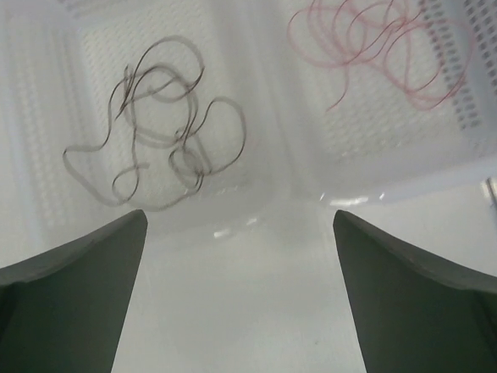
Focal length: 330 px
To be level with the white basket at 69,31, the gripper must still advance 0.351 m.
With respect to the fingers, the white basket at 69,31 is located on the left.
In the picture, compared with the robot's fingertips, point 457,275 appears lower.
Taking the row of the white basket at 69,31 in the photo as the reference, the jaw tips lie below it.
